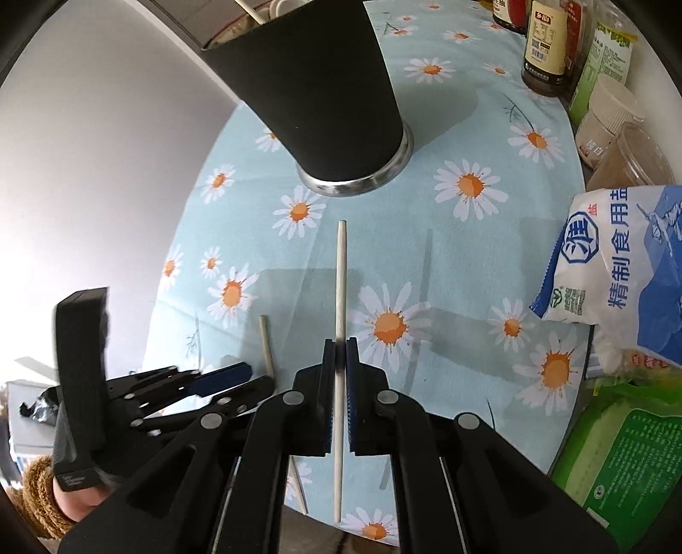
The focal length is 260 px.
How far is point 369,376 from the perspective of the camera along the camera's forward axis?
0.303 feet

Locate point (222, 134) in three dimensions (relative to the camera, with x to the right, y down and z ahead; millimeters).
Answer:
(-178, -228, 328)

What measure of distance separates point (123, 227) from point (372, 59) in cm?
139.9

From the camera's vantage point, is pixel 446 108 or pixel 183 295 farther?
pixel 183 295

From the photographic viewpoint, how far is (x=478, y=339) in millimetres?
160

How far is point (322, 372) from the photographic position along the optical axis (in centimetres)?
9.2

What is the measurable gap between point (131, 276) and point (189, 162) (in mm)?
730

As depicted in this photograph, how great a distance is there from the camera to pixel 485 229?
0.17 metres

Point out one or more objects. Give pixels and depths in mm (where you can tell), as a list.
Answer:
- black cup (316,98): 127 mm
- salt bag (618,264)

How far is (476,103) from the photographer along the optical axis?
0.640ft

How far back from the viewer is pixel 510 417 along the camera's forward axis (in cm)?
13.8

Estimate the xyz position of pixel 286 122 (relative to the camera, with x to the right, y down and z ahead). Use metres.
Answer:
(-0.035, -0.108, 0.150)

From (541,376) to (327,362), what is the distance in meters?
0.16

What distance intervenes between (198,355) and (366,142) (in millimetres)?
260

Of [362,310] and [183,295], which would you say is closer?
[362,310]

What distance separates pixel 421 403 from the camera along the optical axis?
0.539ft

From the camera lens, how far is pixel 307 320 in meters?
0.21

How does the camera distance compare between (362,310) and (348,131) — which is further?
(362,310)
